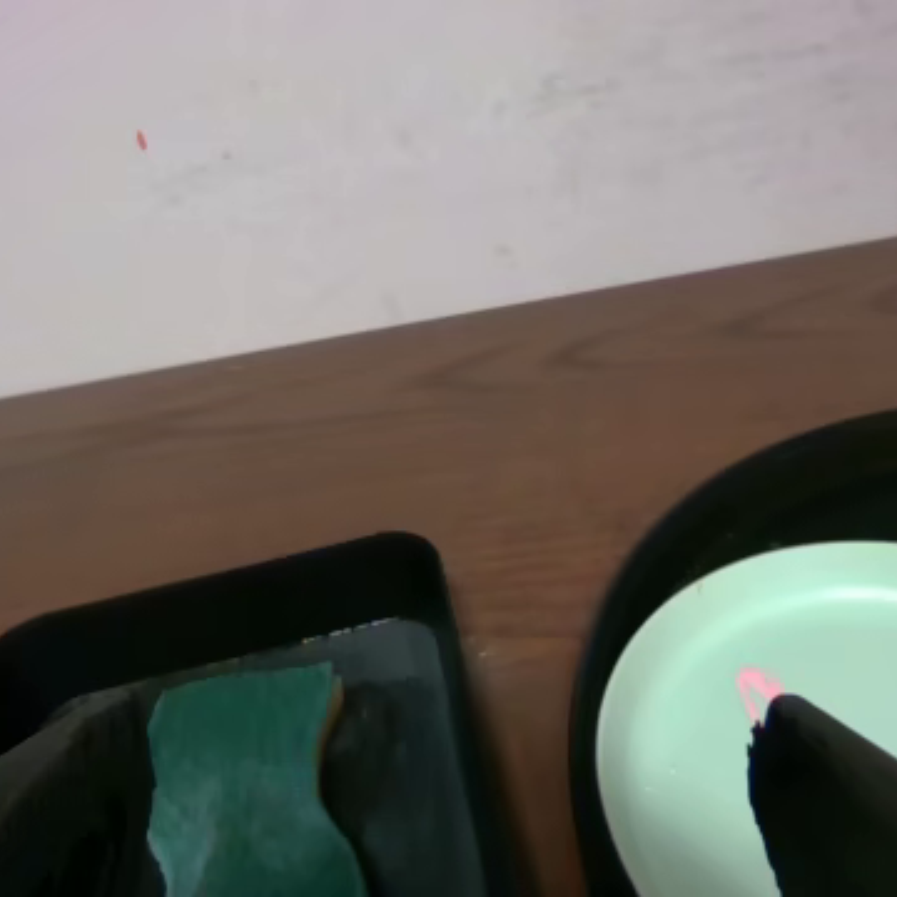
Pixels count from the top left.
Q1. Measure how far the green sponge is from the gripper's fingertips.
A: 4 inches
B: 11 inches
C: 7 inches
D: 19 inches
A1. C

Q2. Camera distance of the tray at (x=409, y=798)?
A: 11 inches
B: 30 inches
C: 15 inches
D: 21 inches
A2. A

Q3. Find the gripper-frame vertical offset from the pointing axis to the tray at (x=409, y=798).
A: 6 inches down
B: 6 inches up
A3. A

